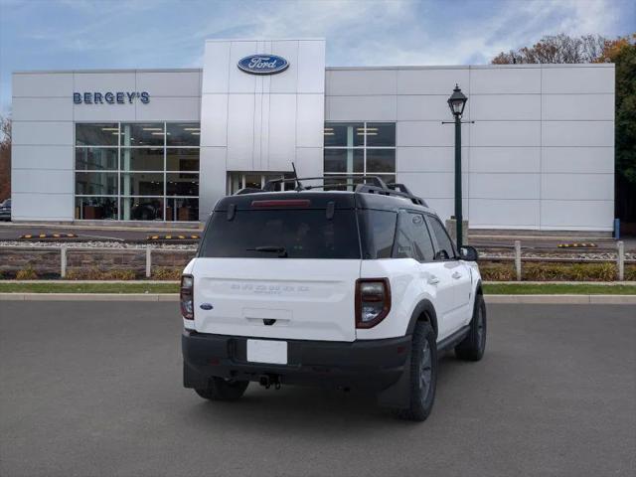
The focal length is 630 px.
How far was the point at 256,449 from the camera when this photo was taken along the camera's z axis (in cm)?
436

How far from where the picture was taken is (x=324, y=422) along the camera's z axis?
16.3ft

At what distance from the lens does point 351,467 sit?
403cm

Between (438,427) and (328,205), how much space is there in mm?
1908

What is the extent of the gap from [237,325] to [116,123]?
96.0 feet

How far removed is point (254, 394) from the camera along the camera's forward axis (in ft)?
19.2

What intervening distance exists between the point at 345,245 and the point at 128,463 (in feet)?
6.80

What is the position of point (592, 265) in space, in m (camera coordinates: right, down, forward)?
(6.82, 0.68, 15.57)

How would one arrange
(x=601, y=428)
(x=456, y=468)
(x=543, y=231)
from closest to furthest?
(x=456, y=468) < (x=601, y=428) < (x=543, y=231)

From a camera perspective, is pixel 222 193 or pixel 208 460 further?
pixel 222 193

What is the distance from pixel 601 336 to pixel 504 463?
5505 mm

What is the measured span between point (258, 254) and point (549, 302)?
9002 millimetres

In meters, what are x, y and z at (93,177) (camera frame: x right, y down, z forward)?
(-11.46, -3.12, 32.09)

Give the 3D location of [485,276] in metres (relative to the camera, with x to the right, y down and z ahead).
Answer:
(4.03, 0.92, 15.09)

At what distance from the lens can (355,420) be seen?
5.00 metres

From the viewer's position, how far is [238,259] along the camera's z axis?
15.6 ft

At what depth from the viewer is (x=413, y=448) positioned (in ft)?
14.3

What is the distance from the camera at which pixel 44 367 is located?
6.94m

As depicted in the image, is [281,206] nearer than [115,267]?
Yes

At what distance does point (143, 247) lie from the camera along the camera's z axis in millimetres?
17953

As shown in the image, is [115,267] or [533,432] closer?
[533,432]

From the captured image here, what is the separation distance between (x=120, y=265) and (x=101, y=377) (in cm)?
1026

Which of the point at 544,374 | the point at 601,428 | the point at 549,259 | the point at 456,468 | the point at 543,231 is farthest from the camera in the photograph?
the point at 543,231
